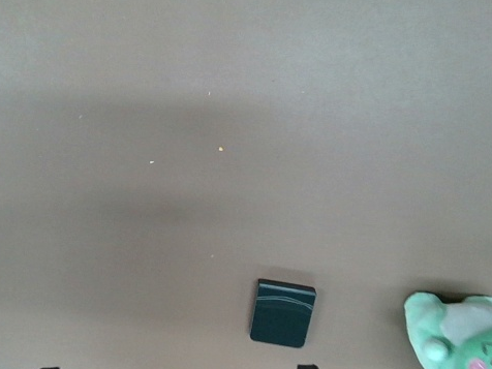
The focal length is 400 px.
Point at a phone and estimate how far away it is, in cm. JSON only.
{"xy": [282, 312], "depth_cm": 50.4}
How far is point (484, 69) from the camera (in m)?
0.395
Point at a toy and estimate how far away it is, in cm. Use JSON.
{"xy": [478, 362], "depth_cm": 34.9}
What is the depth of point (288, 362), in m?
0.541
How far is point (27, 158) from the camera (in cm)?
49.6
